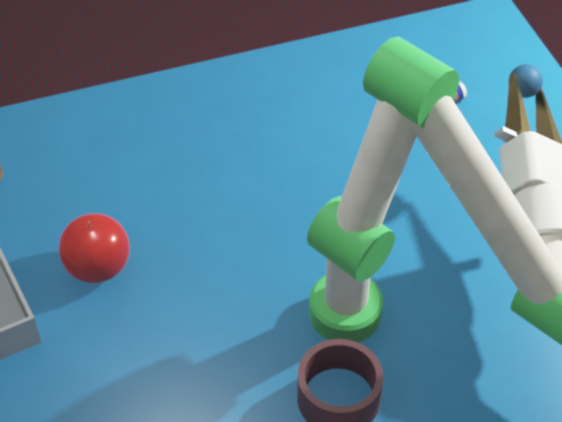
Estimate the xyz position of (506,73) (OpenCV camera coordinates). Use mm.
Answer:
(314, -192, 1558)

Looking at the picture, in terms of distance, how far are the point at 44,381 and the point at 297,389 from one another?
281 mm

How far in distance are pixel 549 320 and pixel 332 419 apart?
9.72 inches

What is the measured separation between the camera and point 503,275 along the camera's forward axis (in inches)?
52.39

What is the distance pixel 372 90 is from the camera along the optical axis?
3.558 ft

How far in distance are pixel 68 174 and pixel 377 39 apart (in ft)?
1.602

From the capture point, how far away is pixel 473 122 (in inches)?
58.89

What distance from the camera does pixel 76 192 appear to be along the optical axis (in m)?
1.416

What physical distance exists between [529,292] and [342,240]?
0.652 ft

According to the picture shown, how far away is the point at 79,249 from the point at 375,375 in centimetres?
36.4

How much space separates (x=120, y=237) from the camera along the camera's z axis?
1290 mm

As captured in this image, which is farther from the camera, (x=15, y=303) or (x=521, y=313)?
(x=15, y=303)

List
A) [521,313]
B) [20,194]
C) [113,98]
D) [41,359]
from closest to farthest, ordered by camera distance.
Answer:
[521,313], [41,359], [20,194], [113,98]

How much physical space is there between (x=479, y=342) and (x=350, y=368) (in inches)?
6.00

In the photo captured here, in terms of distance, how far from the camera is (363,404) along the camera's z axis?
116.3 cm

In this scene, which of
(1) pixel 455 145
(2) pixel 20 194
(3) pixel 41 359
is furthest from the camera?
(2) pixel 20 194

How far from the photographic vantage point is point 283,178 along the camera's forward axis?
1.432 meters

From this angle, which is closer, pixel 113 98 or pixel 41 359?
pixel 41 359

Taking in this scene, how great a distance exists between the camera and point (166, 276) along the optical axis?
4.364 ft

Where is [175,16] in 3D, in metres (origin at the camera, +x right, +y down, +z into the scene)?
(-0.243, -0.447, 2.567)

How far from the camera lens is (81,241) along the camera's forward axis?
127.2 centimetres

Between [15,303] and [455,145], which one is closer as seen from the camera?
[455,145]

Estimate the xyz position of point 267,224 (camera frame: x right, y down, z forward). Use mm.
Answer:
(-17, 17, 1382)
